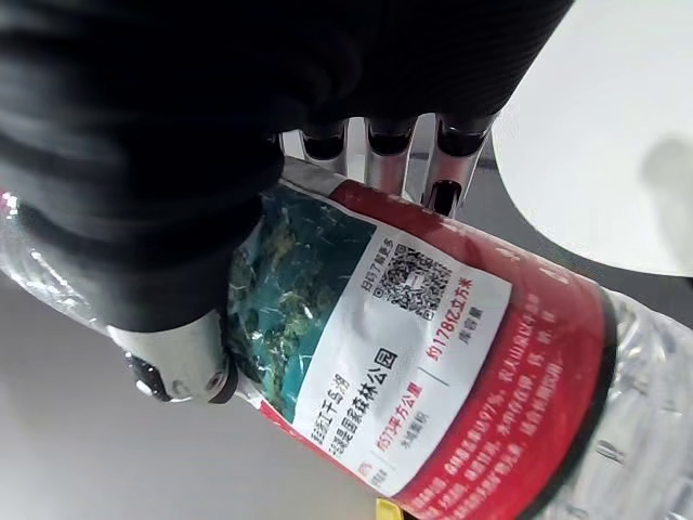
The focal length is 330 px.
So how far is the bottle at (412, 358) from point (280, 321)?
3.2 cm
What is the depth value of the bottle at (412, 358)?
7.2 cm
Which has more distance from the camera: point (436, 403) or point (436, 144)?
point (436, 144)
